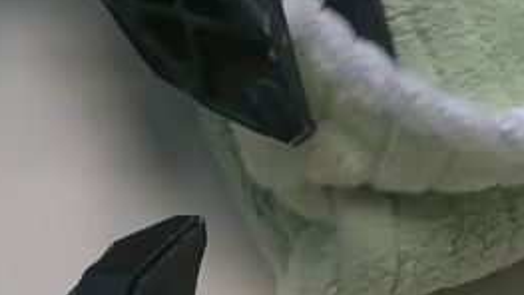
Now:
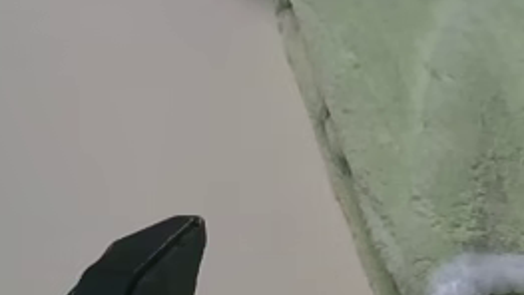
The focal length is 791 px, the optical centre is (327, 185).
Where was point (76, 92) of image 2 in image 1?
out of view
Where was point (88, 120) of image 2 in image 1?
out of view
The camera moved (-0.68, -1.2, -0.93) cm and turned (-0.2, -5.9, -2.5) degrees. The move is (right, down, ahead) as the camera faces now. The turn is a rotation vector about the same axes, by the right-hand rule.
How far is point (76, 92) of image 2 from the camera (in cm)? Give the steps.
Match in image 1: out of view, so can't triangulate
Estimated depth: about 24.6 cm
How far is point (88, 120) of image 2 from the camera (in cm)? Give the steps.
Match in image 1: out of view, so can't triangulate
Estimated depth: about 23.7 cm
